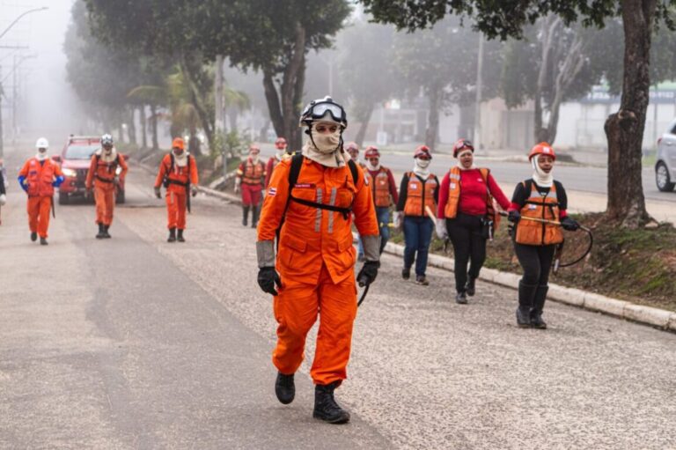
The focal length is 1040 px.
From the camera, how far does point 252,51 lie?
1142 inches

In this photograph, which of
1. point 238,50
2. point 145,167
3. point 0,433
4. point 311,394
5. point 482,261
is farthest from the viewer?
point 145,167

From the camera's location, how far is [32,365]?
7.78 m

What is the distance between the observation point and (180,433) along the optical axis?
5.93 metres

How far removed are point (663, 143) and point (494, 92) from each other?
1802 inches

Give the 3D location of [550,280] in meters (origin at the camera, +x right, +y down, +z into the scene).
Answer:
(2.65, 0.69, 12.98)

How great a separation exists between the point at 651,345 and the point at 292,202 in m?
4.33

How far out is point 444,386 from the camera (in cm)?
727

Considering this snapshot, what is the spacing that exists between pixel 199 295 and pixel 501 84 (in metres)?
48.3

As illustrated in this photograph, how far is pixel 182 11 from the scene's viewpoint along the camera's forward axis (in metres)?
30.0

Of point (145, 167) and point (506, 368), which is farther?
point (145, 167)

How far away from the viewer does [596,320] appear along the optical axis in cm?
1059

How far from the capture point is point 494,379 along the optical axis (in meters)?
7.53

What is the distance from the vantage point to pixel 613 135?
44.9 ft

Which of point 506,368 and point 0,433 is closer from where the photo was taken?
point 0,433

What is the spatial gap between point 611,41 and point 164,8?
2578 cm

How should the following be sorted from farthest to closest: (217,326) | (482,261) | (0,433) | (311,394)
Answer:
(482,261)
(217,326)
(311,394)
(0,433)

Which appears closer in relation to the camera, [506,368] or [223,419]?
[223,419]

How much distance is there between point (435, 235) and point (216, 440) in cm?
1200

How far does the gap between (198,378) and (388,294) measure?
16.2 ft

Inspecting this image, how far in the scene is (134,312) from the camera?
1038 centimetres

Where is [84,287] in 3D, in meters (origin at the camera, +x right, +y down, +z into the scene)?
(-2.94, 0.73, 12.13)

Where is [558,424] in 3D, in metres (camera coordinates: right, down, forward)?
(1.33, 1.20, 6.30)
